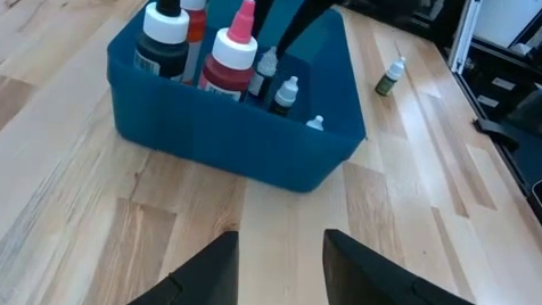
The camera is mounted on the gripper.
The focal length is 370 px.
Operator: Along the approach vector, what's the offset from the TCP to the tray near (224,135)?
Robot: The approach-axis offset between the TCP and the tray near (224,135) is 16.7 centimeters.
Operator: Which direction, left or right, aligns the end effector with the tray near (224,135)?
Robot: To grasp the tray near (224,135), the jaws have to slide left.
